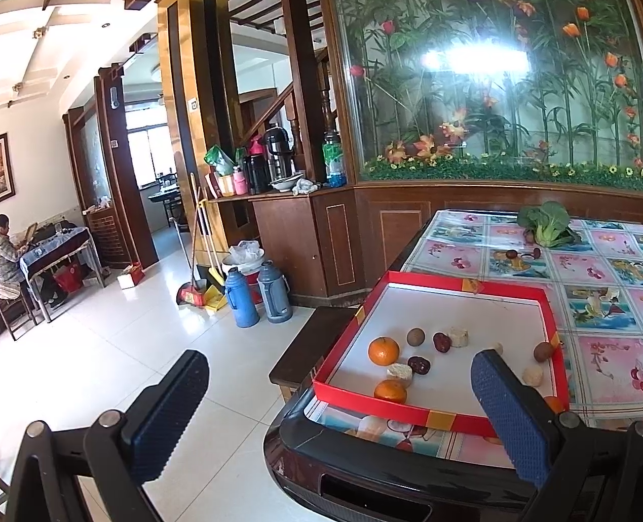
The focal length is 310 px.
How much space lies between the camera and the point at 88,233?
2777 millimetres

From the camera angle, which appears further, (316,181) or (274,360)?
(316,181)

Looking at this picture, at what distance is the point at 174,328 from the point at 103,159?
2.481 m

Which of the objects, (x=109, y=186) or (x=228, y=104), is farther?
(x=109, y=186)

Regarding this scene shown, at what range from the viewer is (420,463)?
0.221 meters

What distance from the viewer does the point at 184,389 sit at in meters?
0.085

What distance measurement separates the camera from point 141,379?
1477 millimetres

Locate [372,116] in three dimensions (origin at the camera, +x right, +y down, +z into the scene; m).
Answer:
(0.269, -0.787, 1.546)

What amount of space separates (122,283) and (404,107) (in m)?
3.033

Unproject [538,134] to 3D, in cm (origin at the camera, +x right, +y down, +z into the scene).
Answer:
(107.2, -63.8, 118.1)

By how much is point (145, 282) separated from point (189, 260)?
78.8cm

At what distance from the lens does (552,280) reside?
0.449 m

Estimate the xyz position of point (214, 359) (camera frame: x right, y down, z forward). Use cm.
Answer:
(-60.6, 54.6, 161.6)

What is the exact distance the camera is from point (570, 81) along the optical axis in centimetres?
97.1

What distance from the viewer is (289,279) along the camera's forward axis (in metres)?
1.958

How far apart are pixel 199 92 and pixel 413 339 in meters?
2.150

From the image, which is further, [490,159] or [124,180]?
[124,180]

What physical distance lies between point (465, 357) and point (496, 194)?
1.272 m

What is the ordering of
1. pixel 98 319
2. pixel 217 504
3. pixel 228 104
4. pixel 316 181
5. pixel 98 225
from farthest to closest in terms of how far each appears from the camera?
pixel 98 225 → pixel 98 319 → pixel 228 104 → pixel 316 181 → pixel 217 504

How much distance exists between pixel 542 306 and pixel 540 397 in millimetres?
405

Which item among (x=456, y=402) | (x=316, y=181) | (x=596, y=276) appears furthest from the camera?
(x=316, y=181)

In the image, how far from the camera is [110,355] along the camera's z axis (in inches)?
67.67

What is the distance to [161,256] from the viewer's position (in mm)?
3560
